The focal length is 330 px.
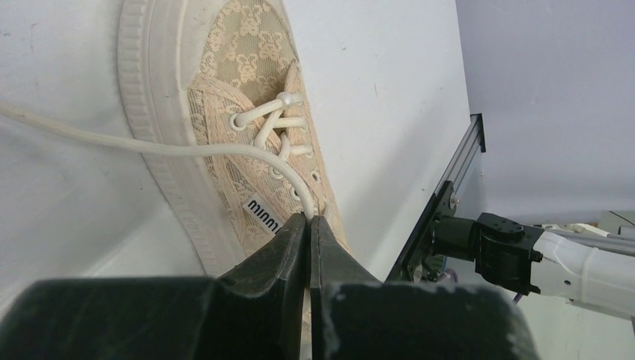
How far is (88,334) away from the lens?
0.101 ft

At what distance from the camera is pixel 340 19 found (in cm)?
29.5

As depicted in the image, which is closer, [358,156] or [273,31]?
[273,31]

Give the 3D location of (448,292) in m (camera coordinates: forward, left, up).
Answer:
(0.033, -0.013, -0.011)

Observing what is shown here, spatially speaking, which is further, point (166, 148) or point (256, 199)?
point (256, 199)

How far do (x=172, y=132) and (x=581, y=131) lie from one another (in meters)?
0.69

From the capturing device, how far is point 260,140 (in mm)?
167

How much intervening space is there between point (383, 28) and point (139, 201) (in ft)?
0.99

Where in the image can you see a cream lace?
(150,146)

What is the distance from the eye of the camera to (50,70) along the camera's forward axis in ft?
0.47

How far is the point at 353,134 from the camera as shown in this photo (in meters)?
0.33

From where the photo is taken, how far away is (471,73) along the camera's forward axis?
0.62m

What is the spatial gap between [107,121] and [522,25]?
2.010 ft

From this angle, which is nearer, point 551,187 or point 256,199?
point 256,199

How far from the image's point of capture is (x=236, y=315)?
44 mm

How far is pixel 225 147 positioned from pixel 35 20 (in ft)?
0.32

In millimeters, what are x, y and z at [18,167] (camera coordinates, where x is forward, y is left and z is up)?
(137, 129, 7)

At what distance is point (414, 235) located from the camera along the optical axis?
0.46 meters
